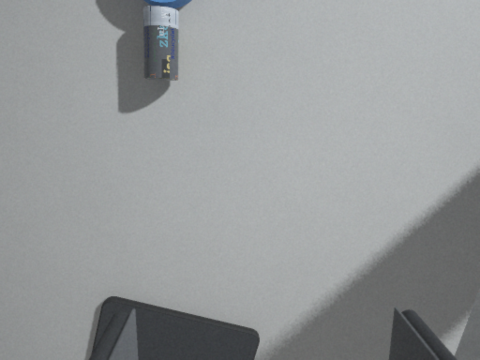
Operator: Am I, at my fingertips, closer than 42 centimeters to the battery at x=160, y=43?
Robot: Yep.
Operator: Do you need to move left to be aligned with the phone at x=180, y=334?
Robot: Yep.
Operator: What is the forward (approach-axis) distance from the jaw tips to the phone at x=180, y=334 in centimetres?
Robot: 20
